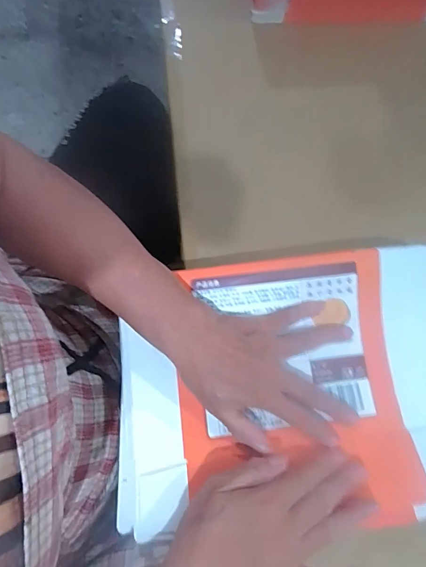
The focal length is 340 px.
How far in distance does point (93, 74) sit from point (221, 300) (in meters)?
1.307

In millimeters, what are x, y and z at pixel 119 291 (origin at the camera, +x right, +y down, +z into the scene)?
(-77, 5, 286)

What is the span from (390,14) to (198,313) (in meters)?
0.524

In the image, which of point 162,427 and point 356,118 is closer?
point 162,427

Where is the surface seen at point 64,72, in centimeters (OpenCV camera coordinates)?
(-55.4, -79.5, 124.0)

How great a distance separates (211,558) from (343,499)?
4.59 inches

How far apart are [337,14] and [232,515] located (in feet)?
2.010

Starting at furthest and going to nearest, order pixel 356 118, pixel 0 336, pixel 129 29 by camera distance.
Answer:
pixel 129 29 > pixel 356 118 > pixel 0 336

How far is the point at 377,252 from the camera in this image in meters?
0.332

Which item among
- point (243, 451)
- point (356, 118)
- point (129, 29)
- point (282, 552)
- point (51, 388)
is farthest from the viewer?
point (129, 29)

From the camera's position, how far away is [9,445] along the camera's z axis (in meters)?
0.173

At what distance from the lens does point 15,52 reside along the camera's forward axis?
121.4 centimetres

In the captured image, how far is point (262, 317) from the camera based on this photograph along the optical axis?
13.20 inches

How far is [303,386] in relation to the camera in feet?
1.063

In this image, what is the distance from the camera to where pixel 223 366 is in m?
0.297

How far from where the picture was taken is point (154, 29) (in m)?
1.301

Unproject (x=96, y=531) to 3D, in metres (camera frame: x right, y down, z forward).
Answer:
(-0.130, 0.274, 0.404)

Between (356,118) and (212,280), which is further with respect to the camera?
(356,118)

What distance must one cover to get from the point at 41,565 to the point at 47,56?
1531 millimetres

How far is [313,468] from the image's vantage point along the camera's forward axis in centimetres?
30.2

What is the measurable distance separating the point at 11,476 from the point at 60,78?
1.465 meters

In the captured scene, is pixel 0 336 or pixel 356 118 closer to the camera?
pixel 0 336

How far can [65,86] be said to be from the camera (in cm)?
126.3
